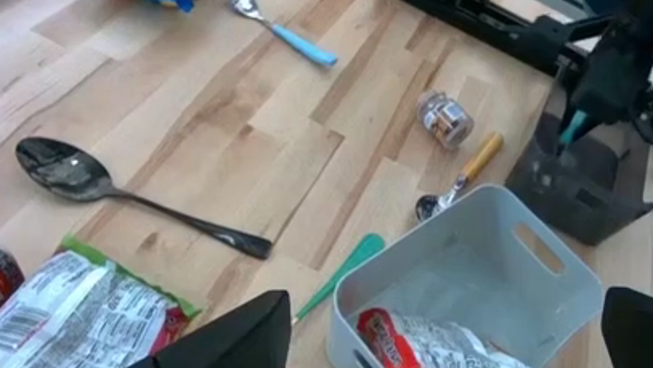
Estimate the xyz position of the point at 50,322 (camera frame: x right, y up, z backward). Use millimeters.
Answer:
(-166, -85, -335)

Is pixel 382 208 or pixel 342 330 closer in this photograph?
pixel 342 330

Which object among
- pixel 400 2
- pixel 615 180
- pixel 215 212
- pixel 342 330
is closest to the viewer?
pixel 342 330

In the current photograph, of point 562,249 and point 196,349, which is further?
point 562,249

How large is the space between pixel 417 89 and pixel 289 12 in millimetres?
179

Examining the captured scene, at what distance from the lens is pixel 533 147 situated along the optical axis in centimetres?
48.8

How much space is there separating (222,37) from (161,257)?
275 millimetres

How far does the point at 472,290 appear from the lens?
1.467 feet

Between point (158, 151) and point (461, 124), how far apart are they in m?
0.29

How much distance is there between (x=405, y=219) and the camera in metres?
0.49

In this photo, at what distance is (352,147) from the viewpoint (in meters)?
0.53

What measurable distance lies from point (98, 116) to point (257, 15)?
0.729ft

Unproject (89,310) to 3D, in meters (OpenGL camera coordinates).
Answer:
(-0.149, -0.081, -0.349)

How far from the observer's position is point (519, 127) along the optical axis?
60.5 cm

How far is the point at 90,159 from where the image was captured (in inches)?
17.20

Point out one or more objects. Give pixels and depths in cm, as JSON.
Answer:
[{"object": "dark holder", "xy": [575, 187], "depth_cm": 47.7}]

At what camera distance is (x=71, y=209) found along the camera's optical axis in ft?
1.41

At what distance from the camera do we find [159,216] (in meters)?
0.44
